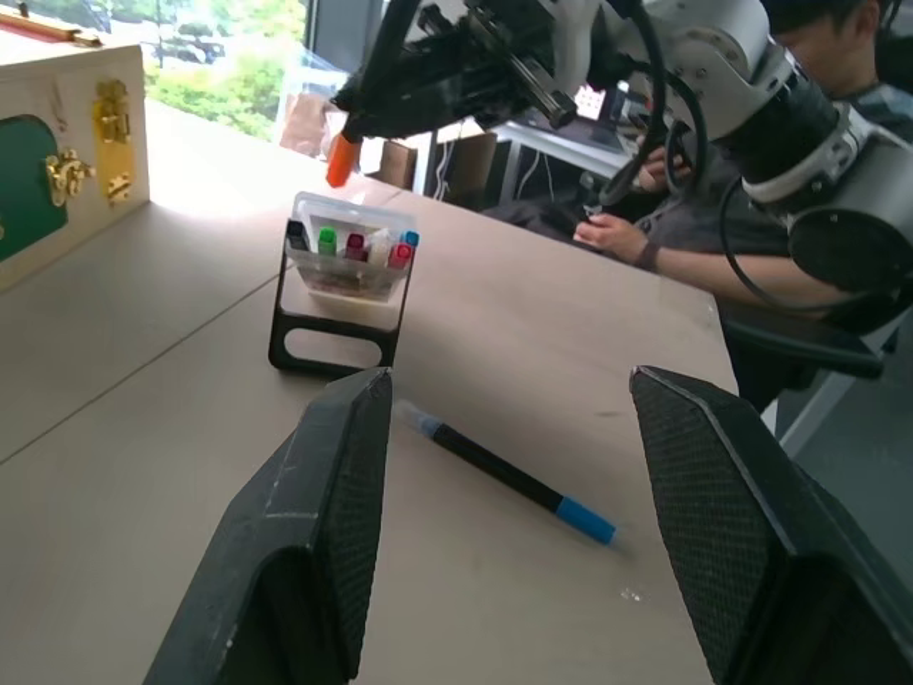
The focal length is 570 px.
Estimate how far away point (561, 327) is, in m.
0.465
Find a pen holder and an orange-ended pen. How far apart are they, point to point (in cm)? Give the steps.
Pen holder: at (331, 277), depth ≈ 32.4 cm
Orange-ended pen: at (344, 156), depth ≈ 30.7 cm
Offset across the image ≈ 6.5 cm
Depth offset = 32.4 - 30.7 = 1.7 cm
Total distance = √(offset across the image² + depth offset²) = √(6.5² + 1.7²) = 6.7 cm
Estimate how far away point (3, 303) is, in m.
0.338
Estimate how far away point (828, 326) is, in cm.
79.0
